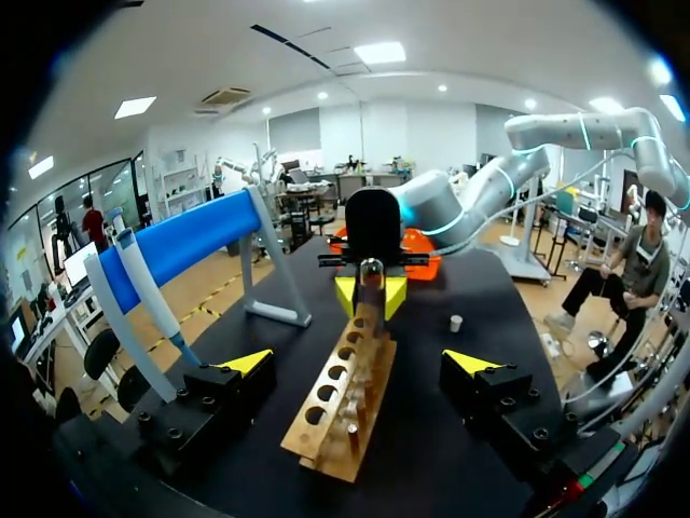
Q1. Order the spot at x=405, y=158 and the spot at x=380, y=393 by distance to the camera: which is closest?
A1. The spot at x=380, y=393

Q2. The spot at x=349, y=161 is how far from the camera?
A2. 4.18 m

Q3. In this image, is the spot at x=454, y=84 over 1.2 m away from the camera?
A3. Yes

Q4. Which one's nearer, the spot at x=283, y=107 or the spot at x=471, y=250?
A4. The spot at x=471, y=250

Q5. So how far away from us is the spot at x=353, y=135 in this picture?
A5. 4.73 m

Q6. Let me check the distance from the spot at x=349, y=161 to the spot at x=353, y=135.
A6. 1.15 m

